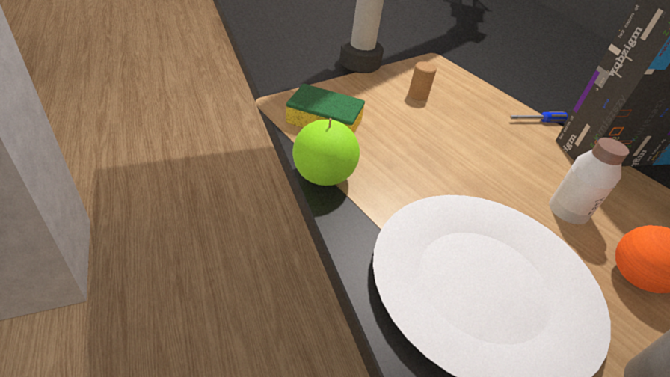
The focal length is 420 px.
Input: Say which is nearer to the lens: the plate at (490, 291) or the screwdriver at (545, 117).
[a] the screwdriver [b] the plate
Output: [b] the plate
Input: Say which is nearer to the lens: the sponge at (323, 107) or the surface at (205, 128).
[a] the surface at (205, 128) [b] the sponge at (323, 107)
Output: [b] the sponge at (323, 107)
Input: Say which is nearer to the lens: the bottle at (589, 182) or the surface at (417, 69).
[a] the bottle at (589, 182) [b] the surface at (417, 69)
Output: [a] the bottle at (589, 182)
Input: Say which is nearer to the lens: the surface at (135, 330) or the surface at (340, 87).
[a] the surface at (340, 87) [b] the surface at (135, 330)
Output: [a] the surface at (340, 87)
